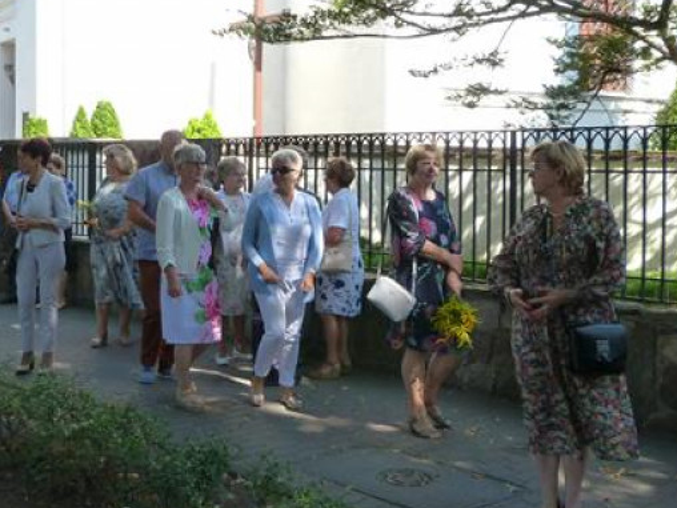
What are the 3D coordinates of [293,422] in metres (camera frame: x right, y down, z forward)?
(-0.32, 1.17, 7.31)

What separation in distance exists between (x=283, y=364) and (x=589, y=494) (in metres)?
2.53

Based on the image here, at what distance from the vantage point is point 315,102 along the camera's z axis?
23187mm

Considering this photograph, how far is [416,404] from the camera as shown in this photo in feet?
22.7

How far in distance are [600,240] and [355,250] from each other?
12.9 ft

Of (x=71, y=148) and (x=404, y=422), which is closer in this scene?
(x=404, y=422)

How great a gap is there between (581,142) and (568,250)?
12.9ft

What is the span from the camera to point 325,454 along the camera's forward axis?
654 cm

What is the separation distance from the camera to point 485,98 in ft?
28.6

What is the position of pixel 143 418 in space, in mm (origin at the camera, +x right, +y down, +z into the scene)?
(-1051, 878, 5576)

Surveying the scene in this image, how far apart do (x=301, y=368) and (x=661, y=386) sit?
121 inches

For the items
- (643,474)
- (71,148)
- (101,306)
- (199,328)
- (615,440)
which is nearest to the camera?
(615,440)

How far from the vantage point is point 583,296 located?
16.4ft

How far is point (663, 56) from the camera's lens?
8189 millimetres

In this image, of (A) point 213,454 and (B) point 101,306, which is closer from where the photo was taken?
(A) point 213,454

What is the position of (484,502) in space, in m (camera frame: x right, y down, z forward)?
(0.78, 1.33, 5.74)

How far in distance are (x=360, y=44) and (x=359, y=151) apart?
1250cm

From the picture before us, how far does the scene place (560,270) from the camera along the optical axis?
505 centimetres

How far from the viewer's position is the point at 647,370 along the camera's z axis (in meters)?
7.30

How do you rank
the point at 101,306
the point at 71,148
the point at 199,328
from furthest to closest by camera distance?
1. the point at 71,148
2. the point at 101,306
3. the point at 199,328

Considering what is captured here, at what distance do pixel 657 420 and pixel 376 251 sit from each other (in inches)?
136

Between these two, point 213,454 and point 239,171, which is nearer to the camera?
point 213,454

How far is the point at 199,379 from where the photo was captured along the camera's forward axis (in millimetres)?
8711
